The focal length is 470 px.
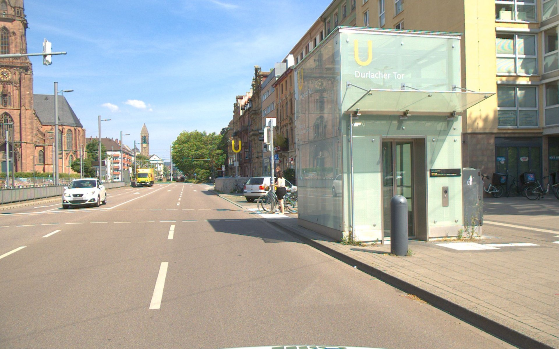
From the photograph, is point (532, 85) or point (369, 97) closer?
point (369, 97)

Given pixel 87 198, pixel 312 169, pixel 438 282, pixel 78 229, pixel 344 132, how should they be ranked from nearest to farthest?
pixel 438 282
pixel 344 132
pixel 312 169
pixel 78 229
pixel 87 198

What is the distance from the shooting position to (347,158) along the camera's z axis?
31.5ft

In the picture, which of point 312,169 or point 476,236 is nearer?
point 476,236

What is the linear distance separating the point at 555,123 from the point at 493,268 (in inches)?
841

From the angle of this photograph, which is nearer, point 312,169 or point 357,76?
point 357,76

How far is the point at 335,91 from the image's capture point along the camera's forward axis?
10007mm

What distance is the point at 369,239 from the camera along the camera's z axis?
9.67 meters

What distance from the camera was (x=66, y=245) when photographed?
10324 millimetres

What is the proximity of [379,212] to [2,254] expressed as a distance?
7.49m

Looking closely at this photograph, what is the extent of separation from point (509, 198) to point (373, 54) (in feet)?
52.8

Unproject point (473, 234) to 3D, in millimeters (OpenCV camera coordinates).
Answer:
(4159, 1316, 10339)

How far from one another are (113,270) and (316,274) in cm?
326

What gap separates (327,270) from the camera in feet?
24.1

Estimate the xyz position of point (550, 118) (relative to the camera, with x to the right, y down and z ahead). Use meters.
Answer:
(14.22, -2.71, 25.04)

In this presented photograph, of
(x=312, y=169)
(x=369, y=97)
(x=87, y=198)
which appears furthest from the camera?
(x=87, y=198)

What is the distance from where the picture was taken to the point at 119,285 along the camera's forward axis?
6.57 metres

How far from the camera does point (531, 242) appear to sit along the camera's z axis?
9671 millimetres

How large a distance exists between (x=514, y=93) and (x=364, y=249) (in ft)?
67.6

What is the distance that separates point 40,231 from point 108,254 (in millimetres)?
5153

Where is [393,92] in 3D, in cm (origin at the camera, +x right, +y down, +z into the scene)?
(229, -158, 988)

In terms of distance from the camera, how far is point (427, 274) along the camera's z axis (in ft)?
21.4

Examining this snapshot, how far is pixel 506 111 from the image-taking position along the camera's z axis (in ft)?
82.6
